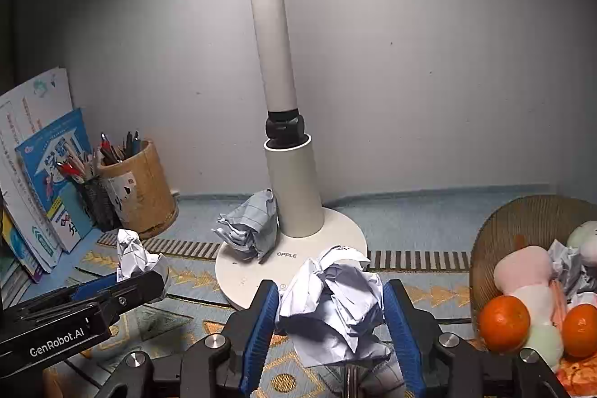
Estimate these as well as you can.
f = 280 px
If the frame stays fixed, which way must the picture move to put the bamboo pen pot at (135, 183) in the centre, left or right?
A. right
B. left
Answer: A.
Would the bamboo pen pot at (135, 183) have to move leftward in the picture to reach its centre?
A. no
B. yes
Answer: A.
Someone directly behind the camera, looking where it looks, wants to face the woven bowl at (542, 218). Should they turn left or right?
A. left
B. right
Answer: B.
